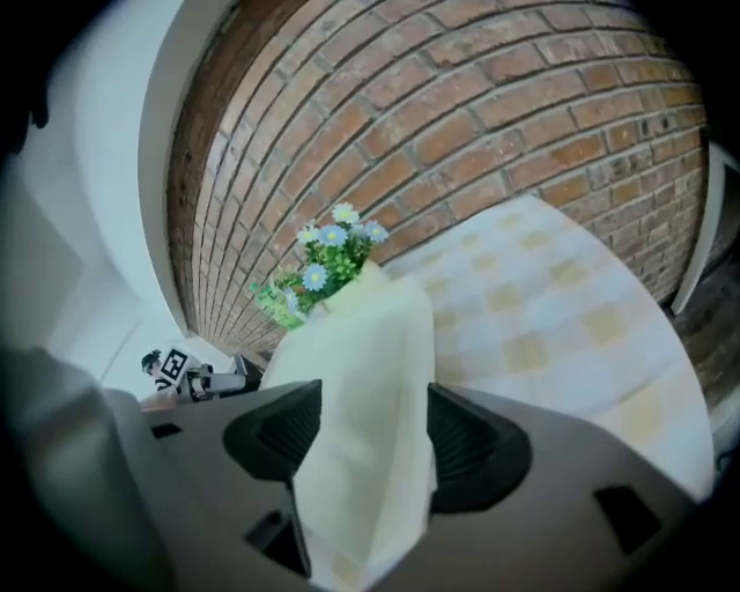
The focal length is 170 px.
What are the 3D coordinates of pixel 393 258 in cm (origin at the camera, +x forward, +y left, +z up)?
(38.8, -4.9, 8.7)

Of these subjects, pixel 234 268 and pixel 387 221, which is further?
pixel 234 268

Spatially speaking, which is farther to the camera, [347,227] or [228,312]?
[228,312]

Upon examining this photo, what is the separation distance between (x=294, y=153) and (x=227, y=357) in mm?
2728

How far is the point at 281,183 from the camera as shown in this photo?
312 millimetres

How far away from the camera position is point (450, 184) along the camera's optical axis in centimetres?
25.8

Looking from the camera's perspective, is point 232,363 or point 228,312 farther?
point 232,363

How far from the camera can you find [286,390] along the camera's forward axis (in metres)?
0.073

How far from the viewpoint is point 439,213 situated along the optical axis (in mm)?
299

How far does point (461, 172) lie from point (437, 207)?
0.246ft

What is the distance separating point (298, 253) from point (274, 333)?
1.977 ft

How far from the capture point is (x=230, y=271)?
565mm

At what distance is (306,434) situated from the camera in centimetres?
7.4

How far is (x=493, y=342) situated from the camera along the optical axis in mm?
141

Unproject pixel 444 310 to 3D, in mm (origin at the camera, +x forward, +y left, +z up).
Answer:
(208, -90, -17)

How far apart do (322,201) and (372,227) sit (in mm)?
168

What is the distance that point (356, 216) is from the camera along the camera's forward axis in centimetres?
21.9

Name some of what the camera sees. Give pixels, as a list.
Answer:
- folder [363, 405]
